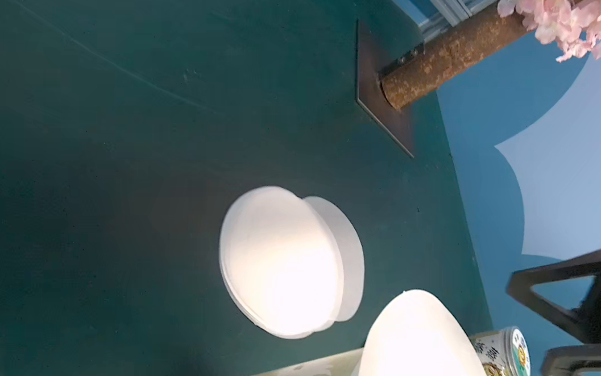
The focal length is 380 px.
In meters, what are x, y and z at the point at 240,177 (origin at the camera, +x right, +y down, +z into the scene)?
(-0.045, -0.005, 0.333)

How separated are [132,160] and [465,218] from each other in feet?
2.05

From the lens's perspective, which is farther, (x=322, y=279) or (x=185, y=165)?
(x=322, y=279)

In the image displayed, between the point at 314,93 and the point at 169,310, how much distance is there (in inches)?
10.57

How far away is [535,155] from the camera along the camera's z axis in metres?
0.64

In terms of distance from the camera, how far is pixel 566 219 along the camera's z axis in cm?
60.1

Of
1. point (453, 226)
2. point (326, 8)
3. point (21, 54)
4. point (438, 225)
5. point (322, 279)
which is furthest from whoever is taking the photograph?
point (453, 226)

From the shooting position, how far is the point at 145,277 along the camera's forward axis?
0.26 m

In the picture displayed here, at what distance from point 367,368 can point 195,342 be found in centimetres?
17.1

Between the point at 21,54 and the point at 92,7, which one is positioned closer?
the point at 21,54

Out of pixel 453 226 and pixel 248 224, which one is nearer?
pixel 248 224

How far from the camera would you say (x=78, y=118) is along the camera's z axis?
0.870 feet

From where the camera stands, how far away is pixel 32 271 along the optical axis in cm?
22.3

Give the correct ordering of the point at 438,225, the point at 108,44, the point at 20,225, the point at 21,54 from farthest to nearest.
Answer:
the point at 438,225 → the point at 108,44 → the point at 21,54 → the point at 20,225

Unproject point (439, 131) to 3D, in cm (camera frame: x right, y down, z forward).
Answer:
(26.4, -9.9, 69.7)

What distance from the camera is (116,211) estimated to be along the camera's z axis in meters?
0.26

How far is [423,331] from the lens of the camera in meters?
0.15

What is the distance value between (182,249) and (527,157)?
2.049 feet

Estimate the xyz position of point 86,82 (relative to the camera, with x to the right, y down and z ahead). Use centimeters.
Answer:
(-12.4, -5.6, 27.6)

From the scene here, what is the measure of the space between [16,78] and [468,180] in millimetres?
671

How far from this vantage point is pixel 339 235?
40.0 cm

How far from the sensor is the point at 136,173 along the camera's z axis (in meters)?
0.28

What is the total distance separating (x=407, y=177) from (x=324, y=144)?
0.598 ft
